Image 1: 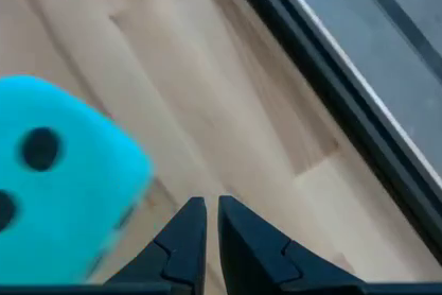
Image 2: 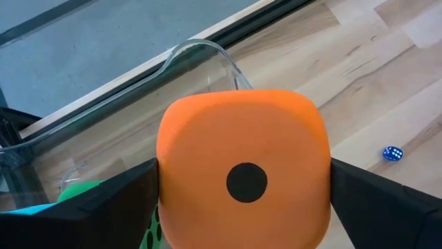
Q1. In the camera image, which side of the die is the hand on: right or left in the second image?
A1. Left.

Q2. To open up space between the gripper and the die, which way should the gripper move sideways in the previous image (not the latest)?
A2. Right.

